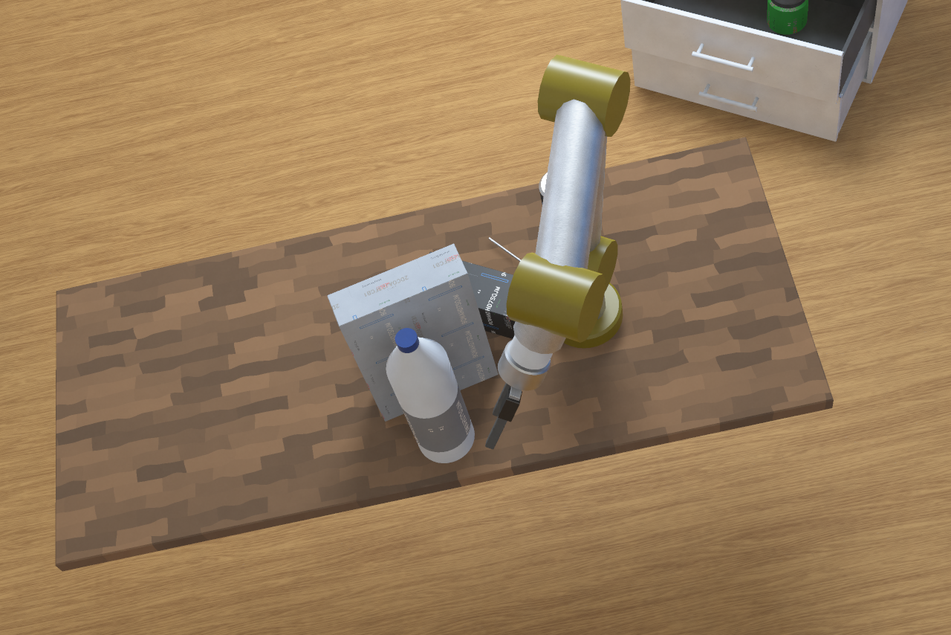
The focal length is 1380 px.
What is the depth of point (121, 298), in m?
2.328
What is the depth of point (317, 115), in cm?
331.5
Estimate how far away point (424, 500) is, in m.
2.766
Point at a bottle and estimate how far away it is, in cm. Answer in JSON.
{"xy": [429, 397], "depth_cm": 189.7}
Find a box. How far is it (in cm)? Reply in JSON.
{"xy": [422, 307], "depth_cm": 191.3}
